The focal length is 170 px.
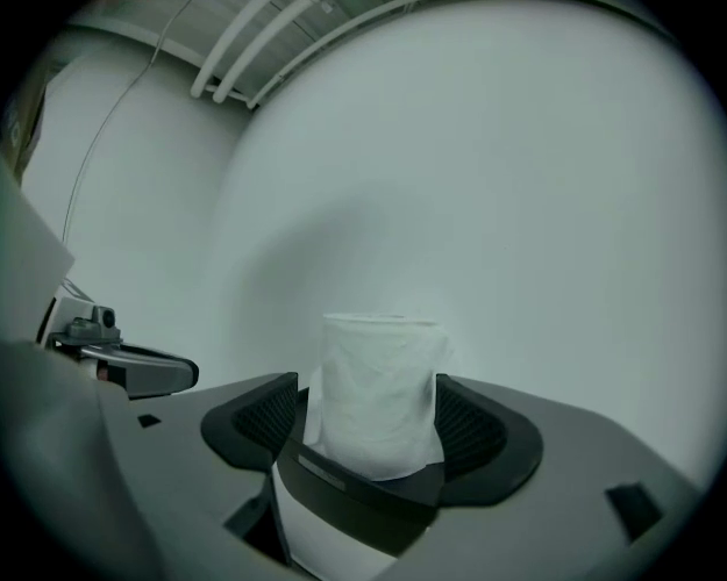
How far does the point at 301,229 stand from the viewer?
26.5 cm

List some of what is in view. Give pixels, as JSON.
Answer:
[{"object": "roll", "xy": [377, 392]}]

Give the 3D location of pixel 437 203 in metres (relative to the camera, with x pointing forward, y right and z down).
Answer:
(0.160, 0.075, -0.087)

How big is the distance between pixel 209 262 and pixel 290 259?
0.608 m

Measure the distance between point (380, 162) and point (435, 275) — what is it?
16.8cm

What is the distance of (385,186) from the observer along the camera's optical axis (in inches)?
7.62

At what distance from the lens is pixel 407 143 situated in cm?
18.2

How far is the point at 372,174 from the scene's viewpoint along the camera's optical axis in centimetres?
20.5

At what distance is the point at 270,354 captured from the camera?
27.8cm

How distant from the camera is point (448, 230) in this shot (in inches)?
6.02

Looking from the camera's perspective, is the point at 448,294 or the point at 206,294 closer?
the point at 448,294

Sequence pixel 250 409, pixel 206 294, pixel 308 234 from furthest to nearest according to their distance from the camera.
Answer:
1. pixel 206 294
2. pixel 308 234
3. pixel 250 409

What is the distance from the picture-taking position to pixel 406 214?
0.579 ft

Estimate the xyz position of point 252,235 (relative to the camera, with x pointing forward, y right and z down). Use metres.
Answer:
(0.366, -0.262, -0.131)

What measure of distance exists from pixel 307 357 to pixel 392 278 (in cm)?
15.8

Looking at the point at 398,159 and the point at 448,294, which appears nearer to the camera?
the point at 448,294

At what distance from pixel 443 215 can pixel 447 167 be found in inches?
2.35

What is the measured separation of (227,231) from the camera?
49.4 cm
